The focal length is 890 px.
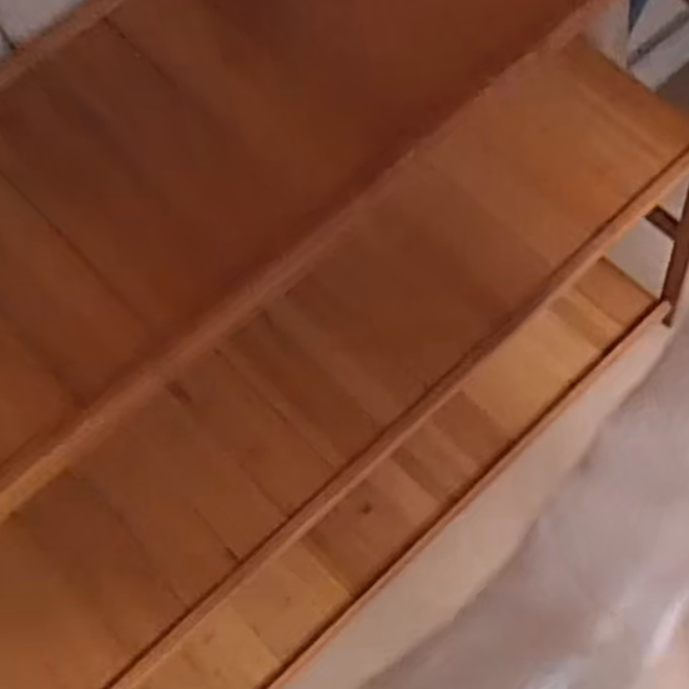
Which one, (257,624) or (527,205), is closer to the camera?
(527,205)

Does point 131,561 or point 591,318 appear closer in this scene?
point 131,561

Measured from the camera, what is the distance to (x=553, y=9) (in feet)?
2.002

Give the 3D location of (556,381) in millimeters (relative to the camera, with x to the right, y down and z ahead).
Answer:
(303, 53, 1252)

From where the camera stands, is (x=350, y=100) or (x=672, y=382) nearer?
(x=350, y=100)

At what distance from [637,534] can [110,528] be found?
0.505 m

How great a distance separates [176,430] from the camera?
34.45 inches

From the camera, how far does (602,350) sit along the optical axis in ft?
4.138

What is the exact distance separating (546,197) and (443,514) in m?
0.485

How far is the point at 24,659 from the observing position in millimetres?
812

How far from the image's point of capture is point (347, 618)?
1145 millimetres

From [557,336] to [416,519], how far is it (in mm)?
329

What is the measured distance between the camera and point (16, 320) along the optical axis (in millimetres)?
577

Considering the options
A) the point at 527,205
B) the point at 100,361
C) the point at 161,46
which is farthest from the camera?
the point at 527,205

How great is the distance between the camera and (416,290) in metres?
0.872

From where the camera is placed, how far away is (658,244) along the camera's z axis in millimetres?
1233

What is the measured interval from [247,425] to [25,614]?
26.4 centimetres

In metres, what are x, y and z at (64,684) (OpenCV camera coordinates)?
(-0.249, 0.304, 0.800)

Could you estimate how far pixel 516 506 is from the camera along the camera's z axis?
4.113 ft

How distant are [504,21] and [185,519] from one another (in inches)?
20.72

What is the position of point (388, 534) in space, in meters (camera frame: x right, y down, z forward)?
(0.060, 0.257, 1.183)

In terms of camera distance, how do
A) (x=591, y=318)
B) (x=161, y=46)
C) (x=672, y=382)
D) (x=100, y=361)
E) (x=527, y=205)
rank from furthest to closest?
1. (x=591, y=318)
2. (x=527, y=205)
3. (x=672, y=382)
4. (x=161, y=46)
5. (x=100, y=361)

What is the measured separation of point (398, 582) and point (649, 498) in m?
0.448
